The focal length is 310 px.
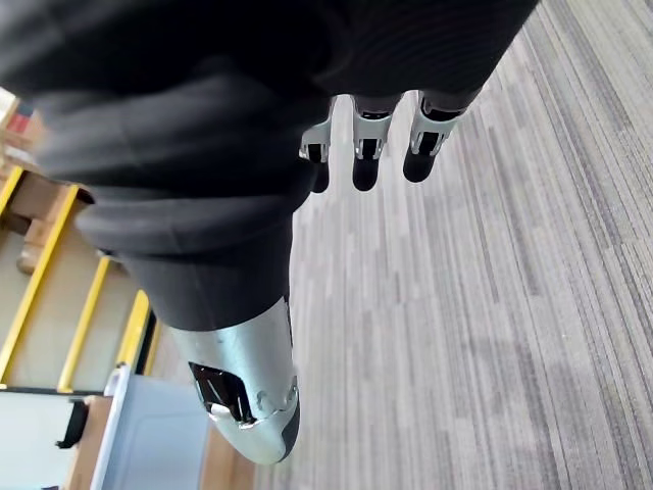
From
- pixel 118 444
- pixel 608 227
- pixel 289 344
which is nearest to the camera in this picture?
pixel 289 344

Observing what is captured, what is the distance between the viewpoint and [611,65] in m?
0.592

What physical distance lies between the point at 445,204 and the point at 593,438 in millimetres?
543

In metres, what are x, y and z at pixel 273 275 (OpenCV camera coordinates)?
(-0.009, 0.004, 0.060)

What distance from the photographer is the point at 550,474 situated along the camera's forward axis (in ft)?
1.639

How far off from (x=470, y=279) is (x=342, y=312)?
0.414 metres

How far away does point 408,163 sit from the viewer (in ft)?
0.530

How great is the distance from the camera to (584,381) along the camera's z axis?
50.5 cm

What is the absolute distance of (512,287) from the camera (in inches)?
24.81

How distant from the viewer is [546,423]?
0.525 m

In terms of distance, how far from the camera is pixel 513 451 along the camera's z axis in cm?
54.8

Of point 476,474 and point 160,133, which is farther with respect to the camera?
point 476,474

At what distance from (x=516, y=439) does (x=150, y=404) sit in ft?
3.257

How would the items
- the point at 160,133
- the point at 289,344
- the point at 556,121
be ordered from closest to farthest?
1. the point at 160,133
2. the point at 289,344
3. the point at 556,121

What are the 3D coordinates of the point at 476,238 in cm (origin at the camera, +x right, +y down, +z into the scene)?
(36.5, -4.1, 71.9)

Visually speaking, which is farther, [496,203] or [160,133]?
[496,203]

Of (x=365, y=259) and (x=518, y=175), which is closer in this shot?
(x=518, y=175)

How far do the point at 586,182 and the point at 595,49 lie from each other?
0.287 m

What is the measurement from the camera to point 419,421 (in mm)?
696

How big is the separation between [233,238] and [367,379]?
2.861 ft

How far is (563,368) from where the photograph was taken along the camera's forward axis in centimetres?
53.1

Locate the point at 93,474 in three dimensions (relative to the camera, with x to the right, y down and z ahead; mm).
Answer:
(-616, 597, 849)

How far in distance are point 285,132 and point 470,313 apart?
0.732 m
